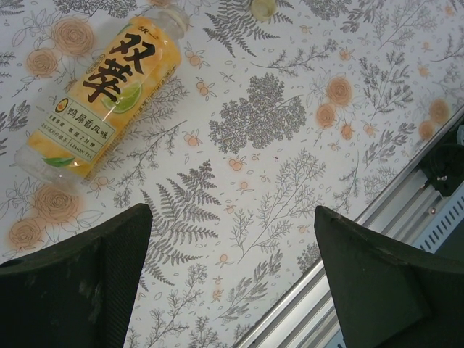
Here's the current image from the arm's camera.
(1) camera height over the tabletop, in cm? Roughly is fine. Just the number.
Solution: 33
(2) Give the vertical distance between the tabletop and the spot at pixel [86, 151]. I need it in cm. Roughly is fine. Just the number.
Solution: 6
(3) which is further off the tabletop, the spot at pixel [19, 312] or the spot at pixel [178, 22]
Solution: spot at pixel [19, 312]
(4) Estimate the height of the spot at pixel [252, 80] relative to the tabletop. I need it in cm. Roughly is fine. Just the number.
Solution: 0
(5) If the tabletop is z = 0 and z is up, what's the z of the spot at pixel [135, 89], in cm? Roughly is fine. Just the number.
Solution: 6
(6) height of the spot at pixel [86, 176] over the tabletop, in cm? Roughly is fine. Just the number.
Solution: 5
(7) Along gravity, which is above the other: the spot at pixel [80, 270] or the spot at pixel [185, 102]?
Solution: spot at pixel [80, 270]
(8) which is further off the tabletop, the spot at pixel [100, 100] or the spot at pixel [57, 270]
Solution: spot at pixel [57, 270]
